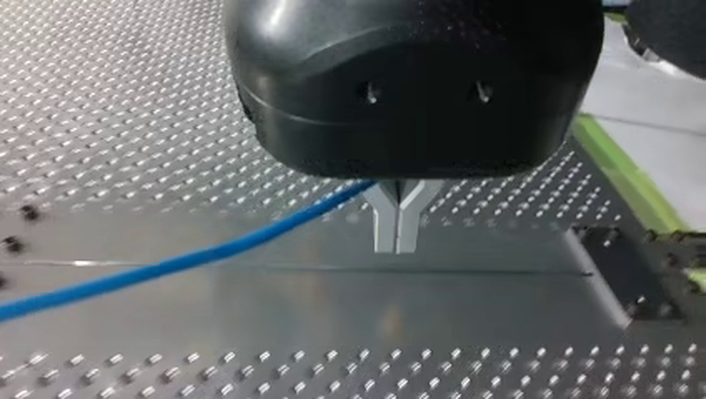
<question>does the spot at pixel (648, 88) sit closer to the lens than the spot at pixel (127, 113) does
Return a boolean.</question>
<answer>False</answer>
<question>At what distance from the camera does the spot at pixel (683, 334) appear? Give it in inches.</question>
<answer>14.5</answer>
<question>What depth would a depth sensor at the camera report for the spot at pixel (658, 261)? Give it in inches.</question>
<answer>16.8</answer>
